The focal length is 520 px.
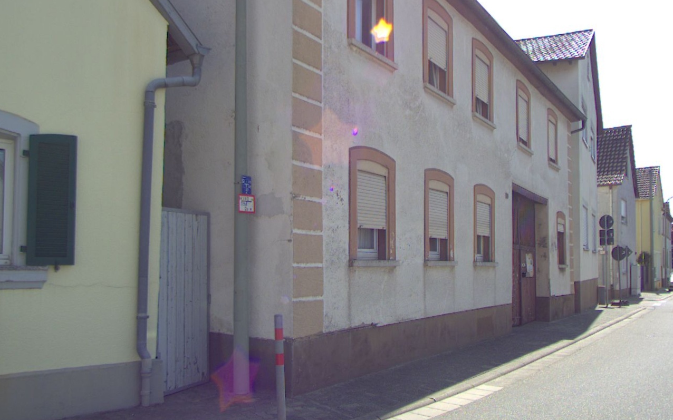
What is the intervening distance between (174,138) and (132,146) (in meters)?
1.31

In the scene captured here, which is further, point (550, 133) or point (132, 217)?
point (550, 133)

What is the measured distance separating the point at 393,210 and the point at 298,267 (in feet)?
7.67

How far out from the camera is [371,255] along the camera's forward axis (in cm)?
706

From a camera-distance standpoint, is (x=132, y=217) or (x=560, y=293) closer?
(x=132, y=217)

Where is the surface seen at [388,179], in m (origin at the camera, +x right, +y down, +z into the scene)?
(0.74, -0.42, 7.57)

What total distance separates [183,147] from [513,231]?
30.8 feet

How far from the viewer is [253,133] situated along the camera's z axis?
236 inches

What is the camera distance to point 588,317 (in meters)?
14.3

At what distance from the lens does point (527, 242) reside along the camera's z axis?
1437 cm

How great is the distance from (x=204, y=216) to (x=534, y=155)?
34.2 feet

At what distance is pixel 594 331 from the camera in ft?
37.3

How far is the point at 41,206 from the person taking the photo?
4.73m

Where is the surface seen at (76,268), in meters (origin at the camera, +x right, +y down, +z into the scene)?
(-2.52, 0.54, 4.87)

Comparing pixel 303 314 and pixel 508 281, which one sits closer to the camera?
pixel 303 314

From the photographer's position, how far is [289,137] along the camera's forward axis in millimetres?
5849

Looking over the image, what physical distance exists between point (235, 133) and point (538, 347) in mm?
6344

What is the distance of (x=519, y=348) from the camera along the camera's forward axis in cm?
874

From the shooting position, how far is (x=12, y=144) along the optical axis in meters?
4.63

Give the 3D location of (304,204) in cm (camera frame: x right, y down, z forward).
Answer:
(-37, -6, 596)

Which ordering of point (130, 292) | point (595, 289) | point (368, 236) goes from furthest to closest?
point (595, 289) > point (368, 236) > point (130, 292)

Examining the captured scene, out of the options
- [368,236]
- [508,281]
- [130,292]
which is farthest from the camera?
[508,281]

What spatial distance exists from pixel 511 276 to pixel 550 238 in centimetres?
271
